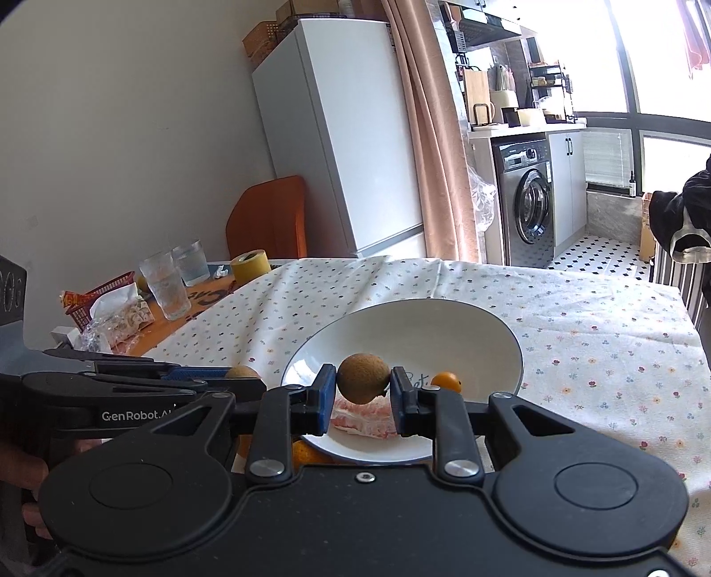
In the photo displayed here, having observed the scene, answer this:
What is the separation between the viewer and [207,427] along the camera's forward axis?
0.227 feet

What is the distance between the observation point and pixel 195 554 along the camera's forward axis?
0.106 feet

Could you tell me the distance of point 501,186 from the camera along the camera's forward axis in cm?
149.0

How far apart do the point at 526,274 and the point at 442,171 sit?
2.841 ft

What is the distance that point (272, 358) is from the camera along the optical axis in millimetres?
386

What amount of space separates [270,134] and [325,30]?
559mm

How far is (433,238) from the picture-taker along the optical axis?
1.294 metres

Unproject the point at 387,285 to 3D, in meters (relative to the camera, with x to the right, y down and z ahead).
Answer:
(0.033, -0.012, 0.481)

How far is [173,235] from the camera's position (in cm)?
123.9

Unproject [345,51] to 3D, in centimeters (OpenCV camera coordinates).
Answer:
(-6.7, -82.6, 91.3)

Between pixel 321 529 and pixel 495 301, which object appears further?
pixel 495 301

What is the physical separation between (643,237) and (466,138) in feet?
4.885

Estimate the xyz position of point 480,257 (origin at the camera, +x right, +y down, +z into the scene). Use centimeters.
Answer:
(51.5, -16.1, 141.5)

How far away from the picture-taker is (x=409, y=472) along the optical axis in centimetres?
5.6

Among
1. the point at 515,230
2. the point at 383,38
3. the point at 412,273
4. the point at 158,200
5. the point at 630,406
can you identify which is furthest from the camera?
the point at 515,230

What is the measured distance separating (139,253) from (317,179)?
817mm

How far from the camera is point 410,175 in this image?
120.1 cm

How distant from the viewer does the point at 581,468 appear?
48mm

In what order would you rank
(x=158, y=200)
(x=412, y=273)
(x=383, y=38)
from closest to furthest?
(x=412, y=273) < (x=383, y=38) < (x=158, y=200)

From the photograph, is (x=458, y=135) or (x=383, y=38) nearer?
(x=383, y=38)

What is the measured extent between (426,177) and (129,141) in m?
1.245

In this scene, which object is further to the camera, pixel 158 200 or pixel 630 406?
pixel 158 200

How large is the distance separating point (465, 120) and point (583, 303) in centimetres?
118.6
